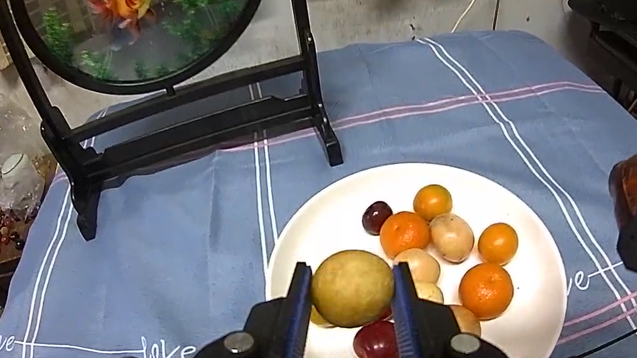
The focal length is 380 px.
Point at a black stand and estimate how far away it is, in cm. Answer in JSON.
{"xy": [94, 171], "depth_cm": 42.3}
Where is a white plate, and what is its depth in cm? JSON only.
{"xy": [324, 228], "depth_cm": 35.6}
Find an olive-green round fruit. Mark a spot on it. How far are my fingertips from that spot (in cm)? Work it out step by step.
Where the fingertips would meet: pixel (348, 273), depth ≈ 13.1 cm
Olive-green round fruit: pixel (355, 280), depth ≈ 10.6 cm
Ahead = object depth - fingertip depth = 10.6 - 13.1 = -2.5 cm
Right of the fingertips ≈ 0.2 cm
Down from the fingertips ≈ -0.4 cm
Straight-line distance = √(ahead² + right² + down²) = √((-2.5)² + 0.2² + (-0.4)²) = 2.5 cm
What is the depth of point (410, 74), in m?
0.546
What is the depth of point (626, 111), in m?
0.464
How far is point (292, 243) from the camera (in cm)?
33.4
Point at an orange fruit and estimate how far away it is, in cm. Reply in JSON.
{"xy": [487, 283], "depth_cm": 26.9}
